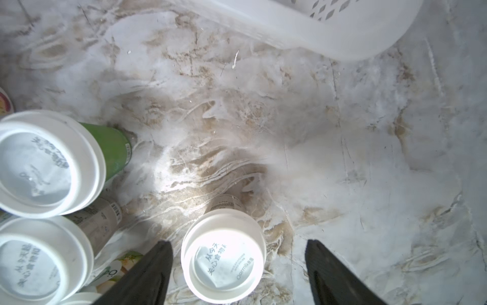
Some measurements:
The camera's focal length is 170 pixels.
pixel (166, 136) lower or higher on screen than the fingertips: higher
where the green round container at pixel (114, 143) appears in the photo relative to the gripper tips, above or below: above
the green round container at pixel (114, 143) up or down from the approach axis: up
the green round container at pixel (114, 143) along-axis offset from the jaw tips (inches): 3.3
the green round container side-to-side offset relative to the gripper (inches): 4.7 to the left
